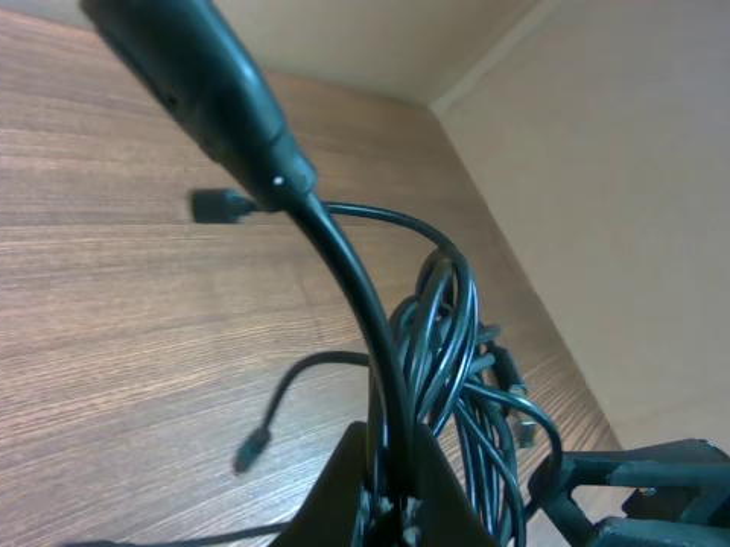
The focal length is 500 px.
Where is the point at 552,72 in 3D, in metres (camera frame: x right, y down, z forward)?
(0.310, -0.332, 0.793)

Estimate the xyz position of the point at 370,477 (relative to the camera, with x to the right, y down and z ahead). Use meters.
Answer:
(0.001, 0.032, 0.077)

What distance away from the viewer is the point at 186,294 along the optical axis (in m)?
0.44

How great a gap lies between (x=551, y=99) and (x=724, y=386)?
20.10 inches

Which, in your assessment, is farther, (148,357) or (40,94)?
(40,94)

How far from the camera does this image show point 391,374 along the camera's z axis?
0.266 ft

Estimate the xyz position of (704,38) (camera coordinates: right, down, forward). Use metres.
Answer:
(0.467, -0.323, 0.645)

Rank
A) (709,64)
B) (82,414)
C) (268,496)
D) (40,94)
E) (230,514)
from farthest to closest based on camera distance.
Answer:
(709,64) > (40,94) > (268,496) > (230,514) > (82,414)

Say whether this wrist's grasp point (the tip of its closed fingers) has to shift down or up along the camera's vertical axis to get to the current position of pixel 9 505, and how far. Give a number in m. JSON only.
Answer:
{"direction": "down", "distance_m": 0.102}

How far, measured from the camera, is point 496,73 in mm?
863

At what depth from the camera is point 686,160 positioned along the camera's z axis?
2.210 ft

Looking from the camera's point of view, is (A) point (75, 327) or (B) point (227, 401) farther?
(B) point (227, 401)

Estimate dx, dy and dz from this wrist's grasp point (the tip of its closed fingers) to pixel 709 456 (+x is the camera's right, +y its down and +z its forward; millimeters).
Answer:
(119, 32, 73)

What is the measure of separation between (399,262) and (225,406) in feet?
1.02

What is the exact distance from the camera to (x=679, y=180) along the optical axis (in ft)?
2.24

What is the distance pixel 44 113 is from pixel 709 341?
0.84m

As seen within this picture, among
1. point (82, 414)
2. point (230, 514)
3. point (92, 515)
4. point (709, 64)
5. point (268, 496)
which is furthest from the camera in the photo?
point (709, 64)

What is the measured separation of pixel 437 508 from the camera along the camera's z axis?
2.43 inches

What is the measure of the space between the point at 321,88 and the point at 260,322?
425 mm

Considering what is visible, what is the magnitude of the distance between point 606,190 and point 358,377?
1.692 feet

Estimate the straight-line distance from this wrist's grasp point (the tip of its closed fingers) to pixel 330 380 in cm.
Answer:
39.7

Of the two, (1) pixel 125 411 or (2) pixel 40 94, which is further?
(2) pixel 40 94

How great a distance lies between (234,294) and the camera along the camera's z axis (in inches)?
18.38

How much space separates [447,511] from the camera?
6.1 centimetres

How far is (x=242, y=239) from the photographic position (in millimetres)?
506

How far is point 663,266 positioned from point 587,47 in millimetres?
361

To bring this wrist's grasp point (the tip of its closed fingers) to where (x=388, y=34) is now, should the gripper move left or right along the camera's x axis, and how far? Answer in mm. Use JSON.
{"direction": "right", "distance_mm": 31}
